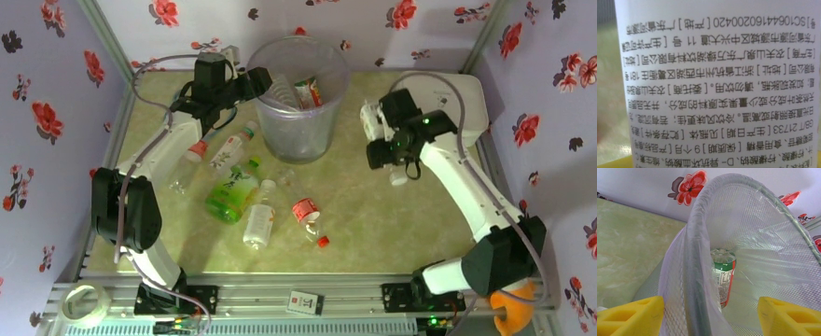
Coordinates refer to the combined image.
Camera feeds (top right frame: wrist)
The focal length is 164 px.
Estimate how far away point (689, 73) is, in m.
0.05
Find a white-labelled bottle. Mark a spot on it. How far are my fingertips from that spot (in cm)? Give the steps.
Where the fingertips would meet: pixel (725, 154), depth: about 9.3 cm
White-labelled bottle: pixel (717, 82), depth: about 5.3 cm
Forward = object depth - fingertip depth = 5.3 - 9.3 = -4.0 cm
Right of the fingertips: about -0.3 cm
Down from the fingertips: about -3.9 cm
Distance = sqrt(forward^2 + right^2 + down^2) = sqrt((-4.0)^2 + (-0.3)^2 + (-3.9)^2) = 5.6 cm
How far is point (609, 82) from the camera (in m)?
0.26
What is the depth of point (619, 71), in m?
0.26
